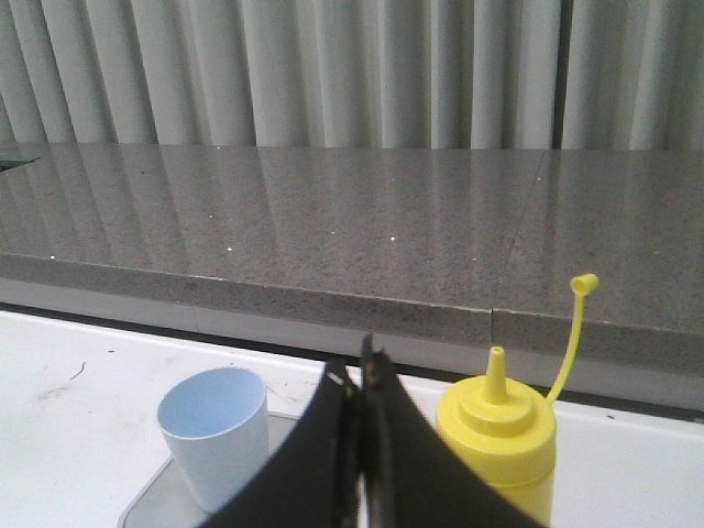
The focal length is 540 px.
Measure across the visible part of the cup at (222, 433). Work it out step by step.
Real size ≈ 6.5 cm
Edges: (174, 458), (266, 412)
Apparent size = √((266 − 174)² + (458 − 412)²) = 103 px
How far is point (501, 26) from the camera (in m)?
1.004
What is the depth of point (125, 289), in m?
0.690
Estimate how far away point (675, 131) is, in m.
0.974
